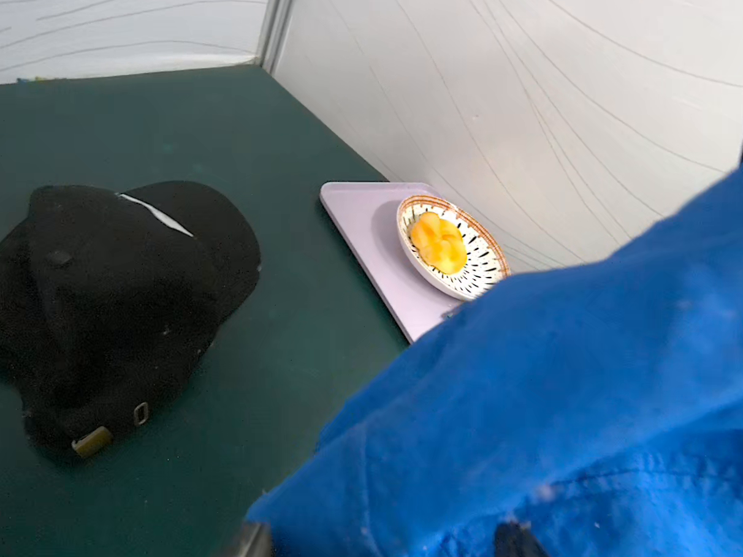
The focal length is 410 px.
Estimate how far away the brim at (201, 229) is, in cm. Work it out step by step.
Actual size ≈ 14.7 cm
Edges: (165, 182), (251, 292)
Size in the image = √((251 − 165)² + (292 − 182)²) = 140 px
Distance from the camera = focal length × actual size ÷ size in the image = 410 × 14.7 ÷ 140 = 43.0 cm
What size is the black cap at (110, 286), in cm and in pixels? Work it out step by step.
Actual size ≈ 25.3 cm
Edges: (24, 406), (186, 182)
Size in the image = √((186 − 24)² + (406 − 182)²) = 276 px
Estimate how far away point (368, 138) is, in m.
0.760
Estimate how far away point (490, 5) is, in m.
0.587
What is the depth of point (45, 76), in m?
0.494
